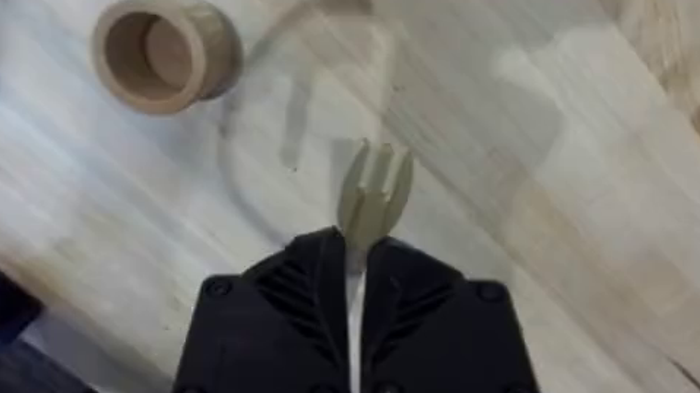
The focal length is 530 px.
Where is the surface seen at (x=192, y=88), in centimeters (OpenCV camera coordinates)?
(-8.0, -5.4, 27.1)

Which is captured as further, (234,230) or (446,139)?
(234,230)

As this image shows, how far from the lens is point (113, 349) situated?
1.335ft

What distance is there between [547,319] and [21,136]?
0.378m

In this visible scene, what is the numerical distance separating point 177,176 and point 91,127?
0.197ft

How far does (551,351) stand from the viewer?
1.296 ft

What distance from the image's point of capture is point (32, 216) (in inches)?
14.39

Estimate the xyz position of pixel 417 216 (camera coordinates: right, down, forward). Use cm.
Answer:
(4.5, 1.4, 35.6)

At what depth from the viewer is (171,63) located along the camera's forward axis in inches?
12.08

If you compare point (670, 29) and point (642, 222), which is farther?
point (642, 222)

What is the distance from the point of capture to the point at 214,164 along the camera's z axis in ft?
1.138

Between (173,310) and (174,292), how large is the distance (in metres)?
0.015

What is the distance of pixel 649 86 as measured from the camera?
320mm

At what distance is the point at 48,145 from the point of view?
0.345 m

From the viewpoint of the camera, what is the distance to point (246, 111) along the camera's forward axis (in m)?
0.332

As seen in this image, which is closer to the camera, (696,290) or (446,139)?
(446,139)

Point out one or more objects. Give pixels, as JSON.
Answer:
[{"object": "wooden fork", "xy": [373, 196]}]

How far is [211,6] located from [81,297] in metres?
0.233
